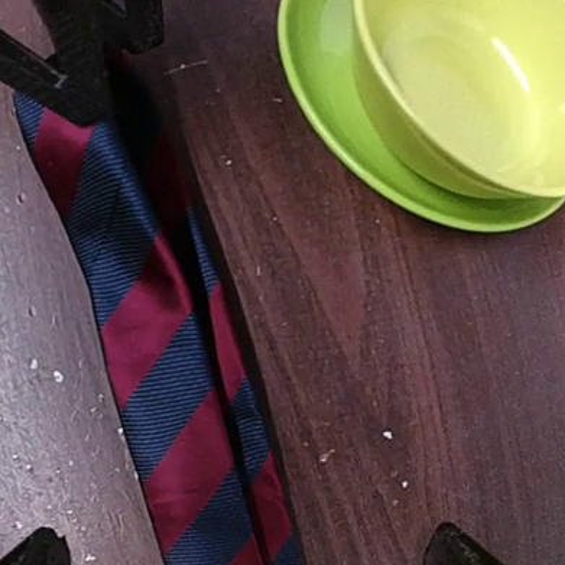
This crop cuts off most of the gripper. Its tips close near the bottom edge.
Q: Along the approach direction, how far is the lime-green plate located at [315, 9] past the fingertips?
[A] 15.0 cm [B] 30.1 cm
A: A
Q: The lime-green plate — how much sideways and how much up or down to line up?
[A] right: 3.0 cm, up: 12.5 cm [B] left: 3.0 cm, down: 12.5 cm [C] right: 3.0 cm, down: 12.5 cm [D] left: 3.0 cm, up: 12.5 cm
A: A
